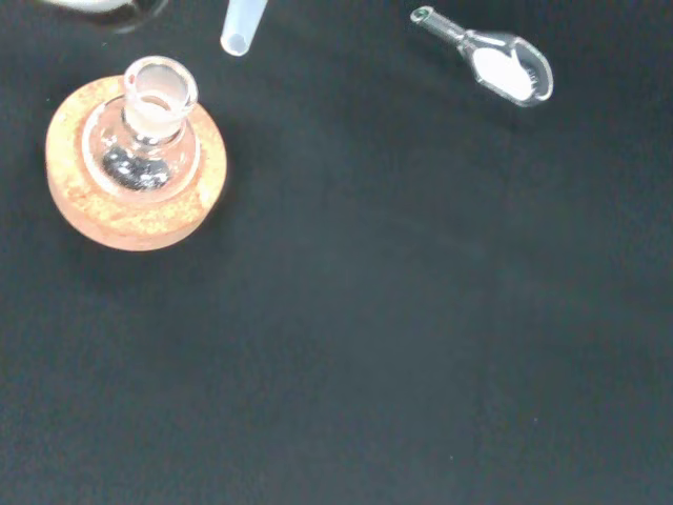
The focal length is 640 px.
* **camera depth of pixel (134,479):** 11.3 inches
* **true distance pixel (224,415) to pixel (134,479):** 1.9 inches
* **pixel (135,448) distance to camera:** 11.5 inches
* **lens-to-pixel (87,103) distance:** 11.4 inches
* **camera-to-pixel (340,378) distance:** 13.3 inches
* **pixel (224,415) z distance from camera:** 12.2 inches
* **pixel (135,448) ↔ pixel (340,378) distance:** 4.2 inches
